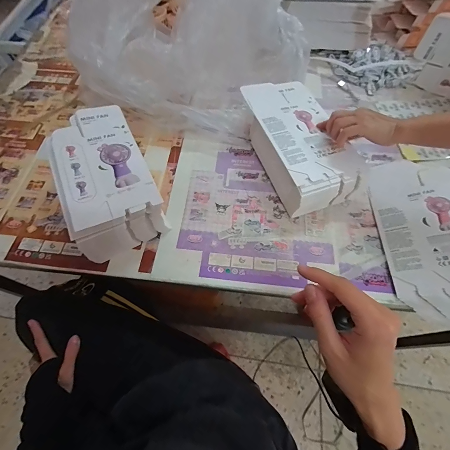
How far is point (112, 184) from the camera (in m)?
0.425
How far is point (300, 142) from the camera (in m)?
0.480
